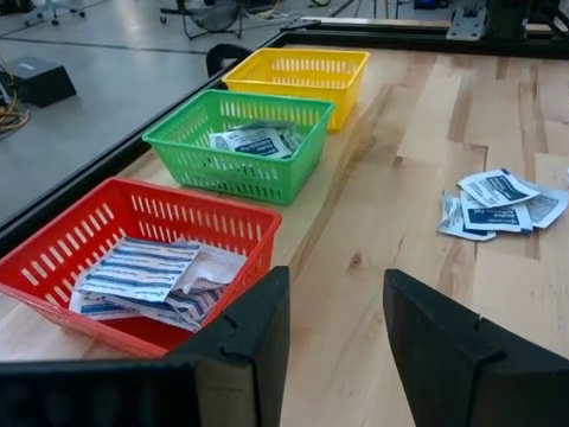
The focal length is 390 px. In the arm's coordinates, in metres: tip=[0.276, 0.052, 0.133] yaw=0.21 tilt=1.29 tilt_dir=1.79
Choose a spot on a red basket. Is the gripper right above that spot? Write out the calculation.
Red basket: pixel (138, 209)
Going straight down, the gripper lands: below the picture
Error right in the picture ≈ -0.145 m
Error up in the picture ≈ 0.169 m
Picture right, in the arm's axes = (cos(yaw), sin(yaw)) = (cos(0.21), sin(0.21)) = (0.978, 0.208)
Picture up, in the arm's axes = (-sin(yaw), cos(yaw)) = (-0.208, 0.978)
Move = error right * picture right + error up * picture up = -0.145 * (0.978, 0.208) + 0.169 * (-0.208, 0.978) = (-0.177, 0.135) m
Goal = tip + move = (0.276, 0.052) + (-0.177, 0.135) = (0.099, 0.187) m
Length of the move = sqrt((-0.177)^2 + 0.135^2) = 0.223 m
Lined up (within 0.02 m)? 0.223 >= 0.02, so no
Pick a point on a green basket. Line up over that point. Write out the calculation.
Green basket: pixel (253, 177)
Going straight down, the gripper lands: below the picture
Error right in the picture ≈ -0.059 m
Error up in the picture ≈ 0.209 m
Picture right, in the arm's axes = (cos(yaw), sin(yaw)) = (cos(0.21), sin(0.21)) = (0.978, 0.208)
Picture up, in the arm's axes = (-sin(yaw), cos(yaw)) = (-0.208, 0.978)
Move = error right * picture right + error up * picture up = -0.059 * (0.978, 0.208) + 0.209 * (-0.208, 0.978) = (-0.101, 0.192) m
Goal = tip + move = (0.276, 0.052) + (-0.101, 0.192) = (0.175, 0.244) m
Length of the move = sqrt((-0.101)^2 + 0.192^2) = 0.217 m
Already lined up (within 0.02 m)? 0.217 >= 0.02, so no
